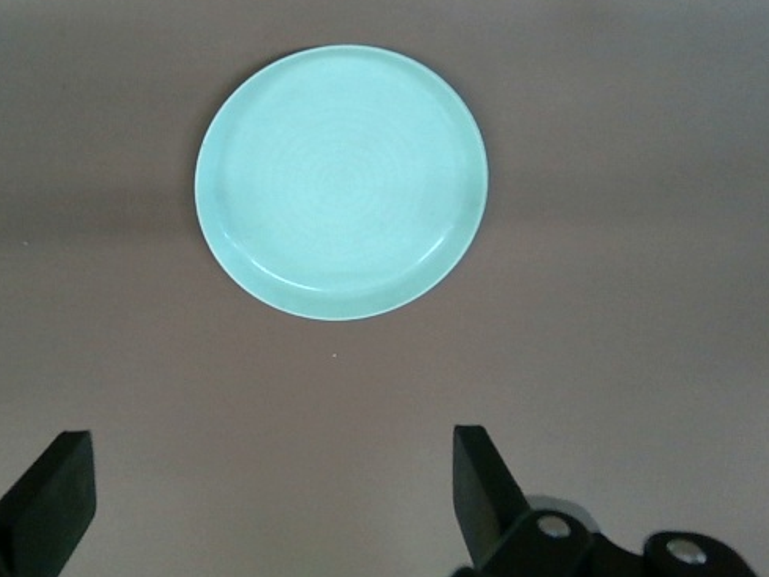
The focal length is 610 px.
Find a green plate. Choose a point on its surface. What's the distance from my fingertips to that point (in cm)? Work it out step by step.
Where the fingertips would meet: at (276, 440), depth ≈ 16.4 cm
Green plate: at (343, 172), depth ≈ 39.7 cm
Ahead = object depth - fingertip depth = 39.7 - 16.4 = 23.3 cm
Right of the fingertips ≈ 2.9 cm
Down from the fingertips ≈ -8.7 cm
Distance = sqrt(ahead^2 + right^2 + down^2) = sqrt(23.3^2 + 2.9^2 + (-8.7)^2) = 25.0 cm
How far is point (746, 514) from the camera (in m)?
0.540
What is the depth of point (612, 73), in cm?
38.3
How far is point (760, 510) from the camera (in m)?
0.538
